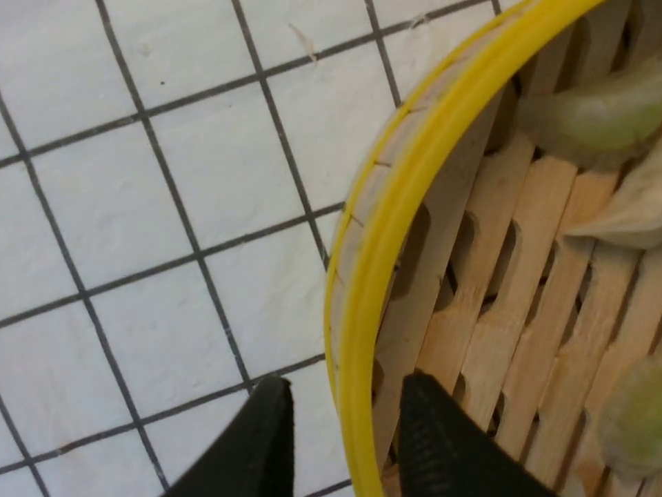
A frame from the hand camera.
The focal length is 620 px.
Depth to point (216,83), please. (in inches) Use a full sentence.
Measured from the camera, point (216,83) is 8.0 in away.
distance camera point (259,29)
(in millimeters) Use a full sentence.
Point (259,29) has a depth from the camera of 202 mm.
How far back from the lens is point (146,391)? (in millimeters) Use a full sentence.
The estimated depth of point (146,391) from the camera is 217 mm.
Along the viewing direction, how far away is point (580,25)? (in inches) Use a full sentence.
The camera sees point (580,25) at a depth of 7.0 in.
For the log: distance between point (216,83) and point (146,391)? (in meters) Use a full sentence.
The vector from point (216,83) to point (146,391) has a length of 0.107 m.
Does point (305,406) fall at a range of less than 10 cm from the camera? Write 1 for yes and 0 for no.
0
